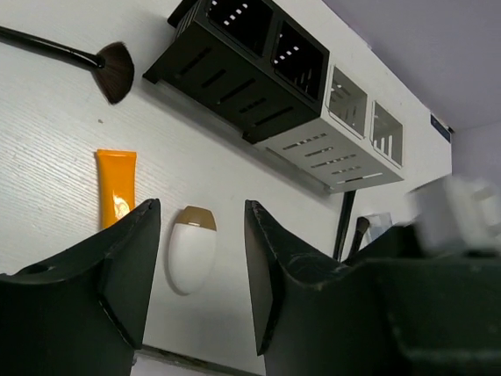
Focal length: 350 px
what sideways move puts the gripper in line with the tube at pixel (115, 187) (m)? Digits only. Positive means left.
+0.103

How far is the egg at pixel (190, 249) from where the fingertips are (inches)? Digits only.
10.5

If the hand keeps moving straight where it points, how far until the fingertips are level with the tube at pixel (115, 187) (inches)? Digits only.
5.5

